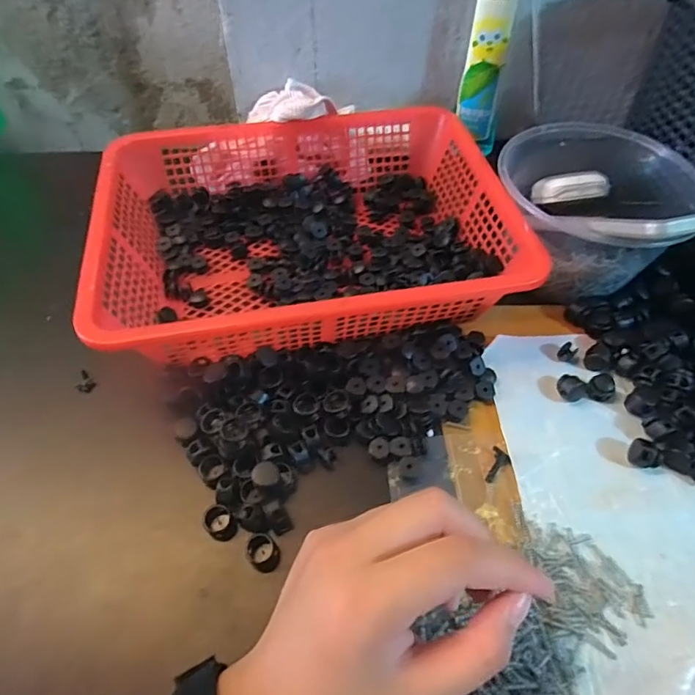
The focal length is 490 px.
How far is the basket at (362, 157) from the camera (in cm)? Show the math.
Edge pixels: (74, 300), (548, 252)
True size ≈ 38.1 cm
Size in the image = sqrt((548 - 74)^2 + (300 - 252)^2) = 476 px
Depth = focal length * true size / size in the image = 490 * 38.1 / 476 = 39.2 cm
